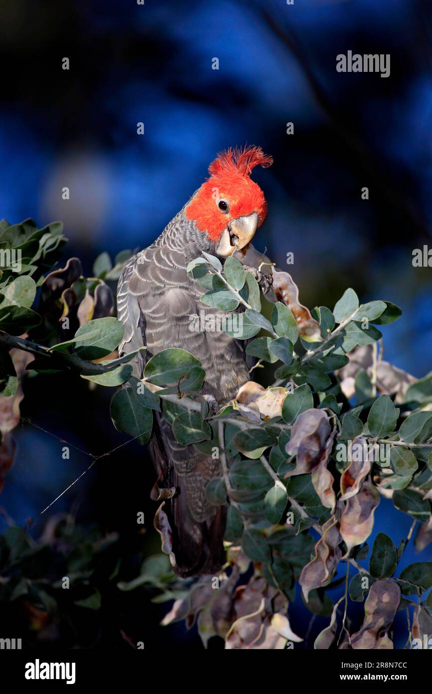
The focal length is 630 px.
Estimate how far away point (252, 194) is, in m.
0.451
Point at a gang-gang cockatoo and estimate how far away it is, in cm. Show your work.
Location: (169, 327)
Edge pixels: (179, 573), (221, 153)
Apparent span = sqrt((221 - 179)^2 + (573 - 153)^2) = 422 px
Actual span ≈ 31.5 cm
Depth = focal length * actual span / apparent span = 630 * 31.5 / 422 = 47.0 cm
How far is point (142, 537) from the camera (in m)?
0.512
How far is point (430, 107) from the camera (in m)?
0.523
